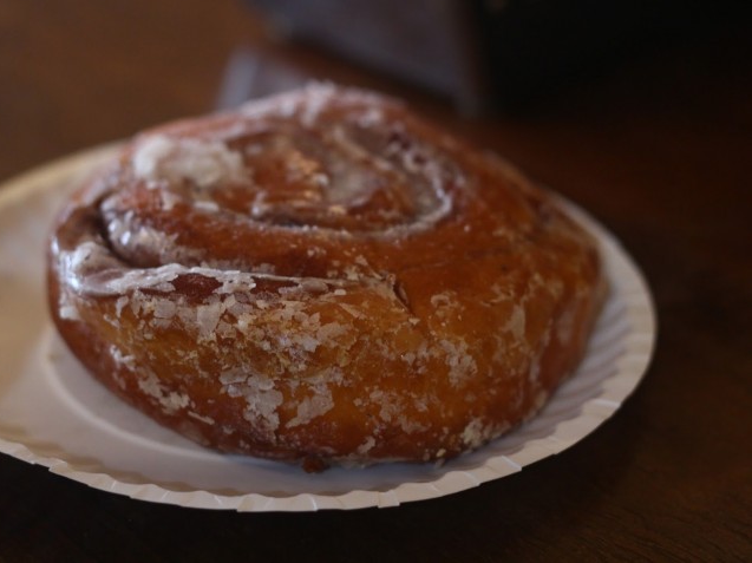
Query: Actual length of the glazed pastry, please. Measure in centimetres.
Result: 12.2
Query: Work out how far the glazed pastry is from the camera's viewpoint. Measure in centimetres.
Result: 33.4
